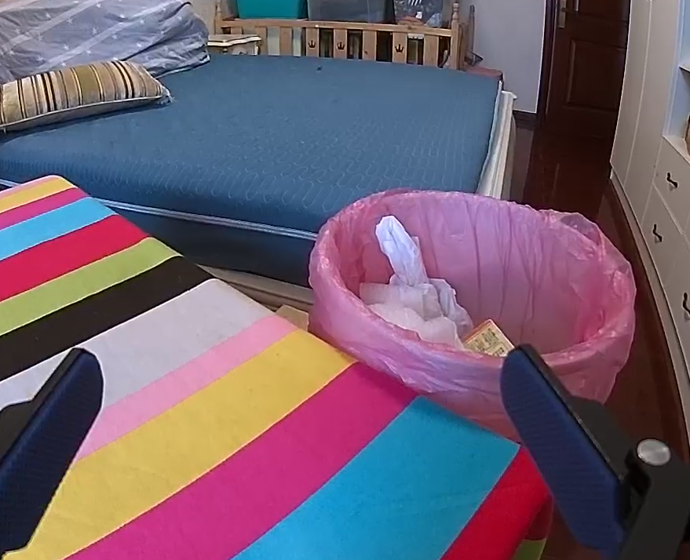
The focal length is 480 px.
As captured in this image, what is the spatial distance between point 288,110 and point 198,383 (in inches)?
42.90

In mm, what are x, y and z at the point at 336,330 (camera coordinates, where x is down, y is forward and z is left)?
(30, 284, 5)

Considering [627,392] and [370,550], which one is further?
[627,392]

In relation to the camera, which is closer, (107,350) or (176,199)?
(107,350)

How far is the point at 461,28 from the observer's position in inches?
105.29

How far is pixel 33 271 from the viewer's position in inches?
12.64

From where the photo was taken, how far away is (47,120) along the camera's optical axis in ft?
3.483

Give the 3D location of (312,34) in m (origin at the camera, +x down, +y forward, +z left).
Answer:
(-1.598, 2.882, 0.193)

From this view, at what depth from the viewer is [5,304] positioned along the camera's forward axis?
11.17 inches

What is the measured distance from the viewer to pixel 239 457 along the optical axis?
8.37 inches

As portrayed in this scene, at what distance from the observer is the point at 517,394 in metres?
0.104

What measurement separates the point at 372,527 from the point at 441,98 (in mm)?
1437

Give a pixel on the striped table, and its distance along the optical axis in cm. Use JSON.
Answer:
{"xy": [162, 455], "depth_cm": 20.7}

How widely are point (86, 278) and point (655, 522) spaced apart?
358 millimetres

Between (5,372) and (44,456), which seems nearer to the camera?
(44,456)

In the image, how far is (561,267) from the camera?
374 mm

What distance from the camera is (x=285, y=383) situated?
0.838ft

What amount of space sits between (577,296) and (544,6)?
3.528 meters
